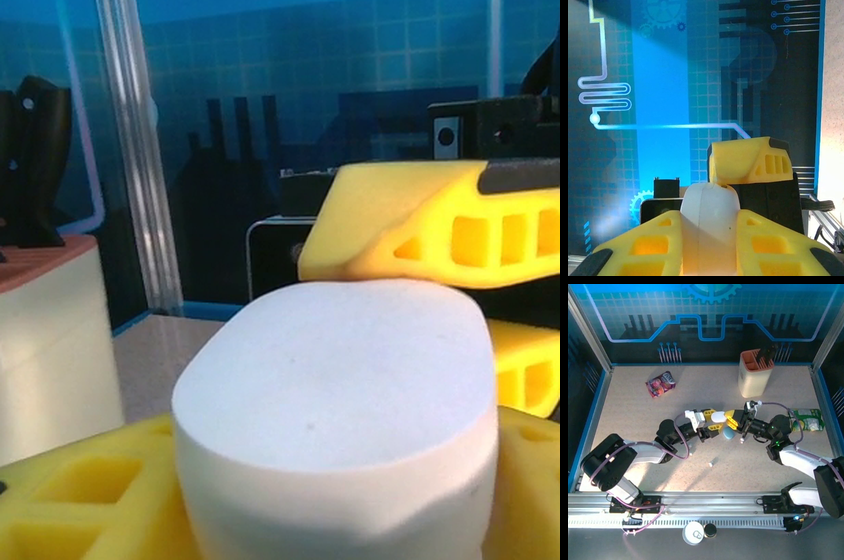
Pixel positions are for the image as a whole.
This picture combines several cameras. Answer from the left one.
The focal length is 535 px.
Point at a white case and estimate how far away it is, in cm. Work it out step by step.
Position in the image: (332, 418)
Endpoints: (174, 424), (497, 424)
Size in pixels = 497 - 174 = 323 px
Actual size: about 3.6 cm
Distance from the camera = focal length * actual size / size in pixels = 535 * 3.6 / 323 = 6.0 cm
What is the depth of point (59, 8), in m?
0.660
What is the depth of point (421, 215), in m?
0.095
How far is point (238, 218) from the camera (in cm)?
77.3
